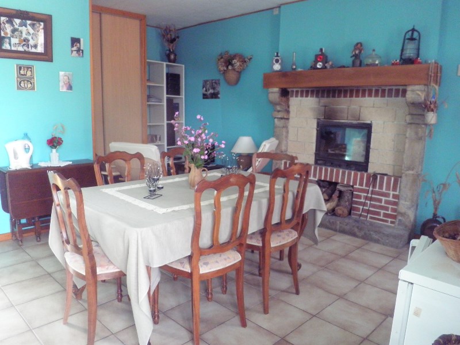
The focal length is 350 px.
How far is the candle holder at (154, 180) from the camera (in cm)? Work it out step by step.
Opposite edges: (152, 161), (152, 199)
True span ≈ 23.9 cm
Span in pixels = 199 − 161 = 38 px
Distance from the camera = focal length × true span / span in pixels = 350 × 23.9 / 38 = 220.1 cm
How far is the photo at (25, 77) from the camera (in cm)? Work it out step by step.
Opposite edges: (25, 64), (25, 90)
True span ≈ 25.2 cm
Span in pixels = 90 − 64 = 26 px
Distance from the camera = focal length × true span / span in pixels = 350 × 25.2 / 26 = 339.2 cm
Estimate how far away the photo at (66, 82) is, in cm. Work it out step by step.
Opposite edges: (66, 71), (66, 91)
True span ≈ 20.6 cm
Span in pixels = 91 − 71 = 20 px
Distance from the camera = focal length × true span / span in pixels = 350 × 20.6 / 20 = 360.5 cm
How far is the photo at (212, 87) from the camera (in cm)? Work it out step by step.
Opposite edges: (210, 79), (210, 99)
True span ≈ 31.8 cm
Span in pixels = 99 − 79 = 20 px
Distance from the camera = focal length × true span / span in pixels = 350 × 31.8 / 20 = 556.5 cm
